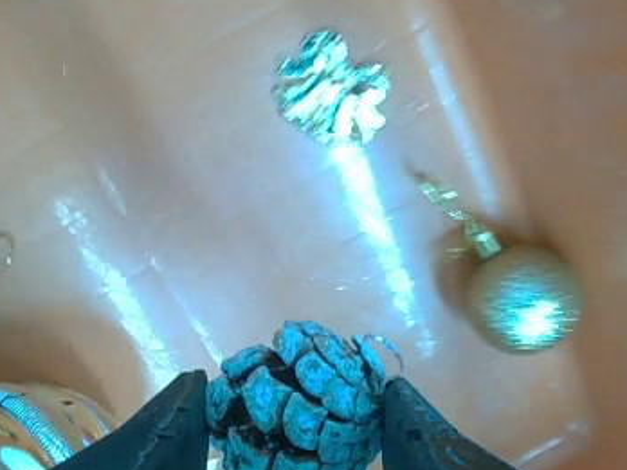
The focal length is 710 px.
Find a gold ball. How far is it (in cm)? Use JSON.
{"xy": [525, 301], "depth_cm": 23.2}
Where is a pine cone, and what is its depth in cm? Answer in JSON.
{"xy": [292, 407], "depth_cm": 12.3}
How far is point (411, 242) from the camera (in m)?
0.255
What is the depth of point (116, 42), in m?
0.213
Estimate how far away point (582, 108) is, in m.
0.193
